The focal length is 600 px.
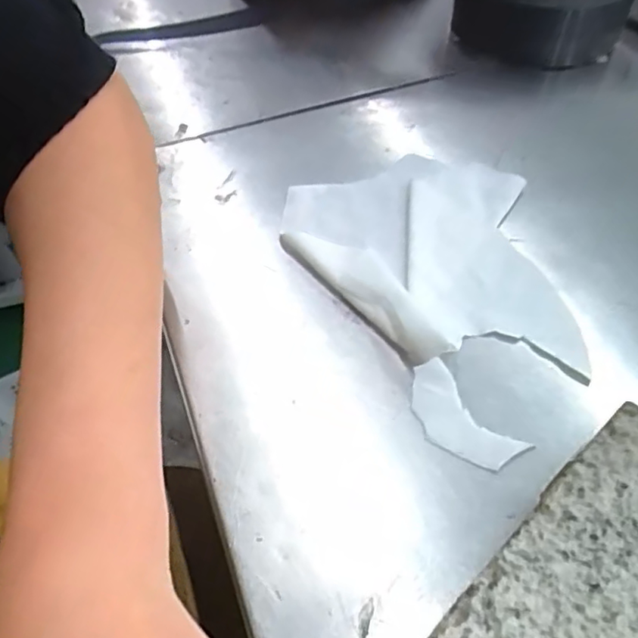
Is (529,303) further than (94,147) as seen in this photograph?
Yes

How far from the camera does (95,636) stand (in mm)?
150

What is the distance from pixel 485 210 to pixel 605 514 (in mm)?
179

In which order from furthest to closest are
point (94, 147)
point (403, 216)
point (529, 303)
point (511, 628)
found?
1. point (403, 216)
2. point (529, 303)
3. point (94, 147)
4. point (511, 628)

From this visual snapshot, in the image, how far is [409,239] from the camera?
1.076 feet

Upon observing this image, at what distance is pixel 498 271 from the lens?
31.8 centimetres

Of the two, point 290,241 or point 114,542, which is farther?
point 290,241

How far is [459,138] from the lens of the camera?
1.430ft

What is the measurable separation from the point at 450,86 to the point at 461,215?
0.146 meters

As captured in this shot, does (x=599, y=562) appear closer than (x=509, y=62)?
Yes

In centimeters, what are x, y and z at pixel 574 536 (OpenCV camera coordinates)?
(9.1, 7.7, 22.3)

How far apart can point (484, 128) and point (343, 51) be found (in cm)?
12.8

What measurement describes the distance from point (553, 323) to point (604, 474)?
0.084 meters

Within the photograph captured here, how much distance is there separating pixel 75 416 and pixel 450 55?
1.326 ft

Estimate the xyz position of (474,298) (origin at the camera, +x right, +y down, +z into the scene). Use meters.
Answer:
(0.078, -0.011, 0.310)

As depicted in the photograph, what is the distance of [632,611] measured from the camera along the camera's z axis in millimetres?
208

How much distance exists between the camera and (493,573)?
215 mm

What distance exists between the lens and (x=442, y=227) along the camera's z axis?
1.102ft

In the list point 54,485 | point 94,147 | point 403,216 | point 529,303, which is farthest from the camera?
point 403,216

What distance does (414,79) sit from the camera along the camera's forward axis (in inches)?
17.10

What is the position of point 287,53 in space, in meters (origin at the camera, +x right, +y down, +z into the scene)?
(-0.025, -0.209, 0.467)

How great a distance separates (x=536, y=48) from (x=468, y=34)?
52mm

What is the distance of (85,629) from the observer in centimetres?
15.0
